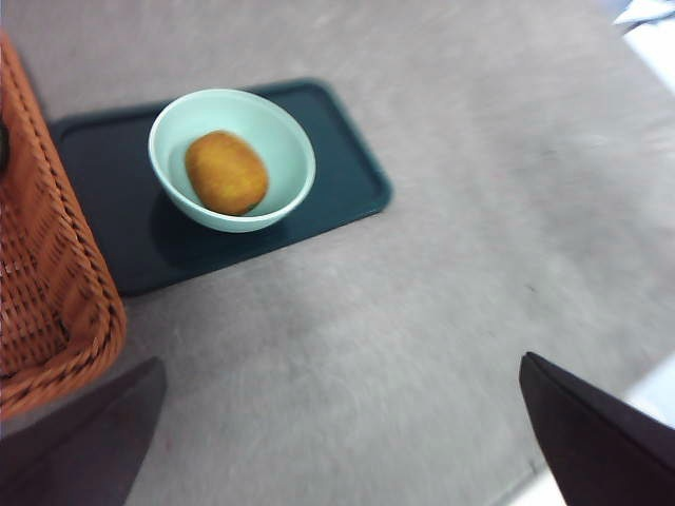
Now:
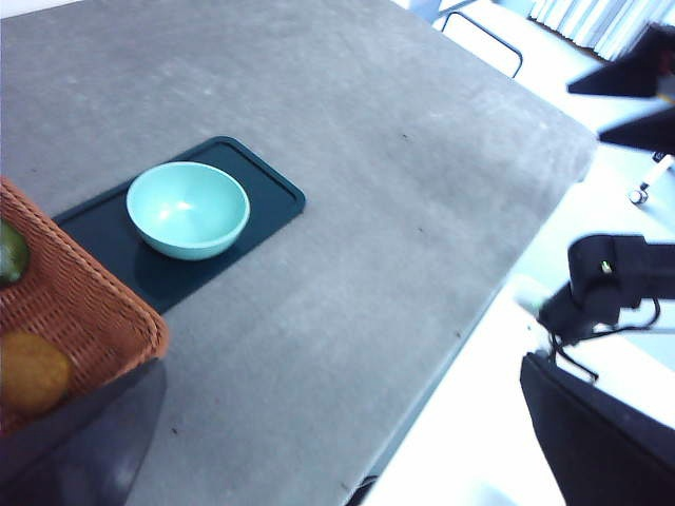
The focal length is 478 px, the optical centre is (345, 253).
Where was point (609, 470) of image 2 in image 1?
on the gripper
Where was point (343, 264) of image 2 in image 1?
[410, 301]
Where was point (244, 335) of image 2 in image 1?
[241, 360]
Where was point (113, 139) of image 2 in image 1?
[183, 41]
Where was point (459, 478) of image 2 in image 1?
out of view
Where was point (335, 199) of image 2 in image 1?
[431, 209]
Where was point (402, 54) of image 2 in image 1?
[580, 47]
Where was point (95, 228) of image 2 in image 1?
[112, 147]
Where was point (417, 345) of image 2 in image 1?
[471, 456]
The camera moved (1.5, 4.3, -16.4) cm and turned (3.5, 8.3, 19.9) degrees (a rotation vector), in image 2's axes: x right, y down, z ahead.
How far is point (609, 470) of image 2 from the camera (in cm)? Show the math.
In image 1: it moves with the camera, so can't triangulate
Depth ~ 8.7 cm
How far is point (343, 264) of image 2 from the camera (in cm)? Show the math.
In image 1: (410, 301)
Lens distortion: small
Corrected for the turn = (410, 301) rotated by (-3.5, -8.3, -19.9) degrees = (359, 316)
Disparity in y = 316 - 264 = 52 px
Pixels from centre = 316 - 253 = 63 px
Depth = (focal length * move down - pixels from centre * move ahead) / disparity = (478 * 4.3 - 63 * (-16.4)) / 52 = (2055.4 - (-1033.2)) / 52 = 3088.6 / 52 = 59.4 cm
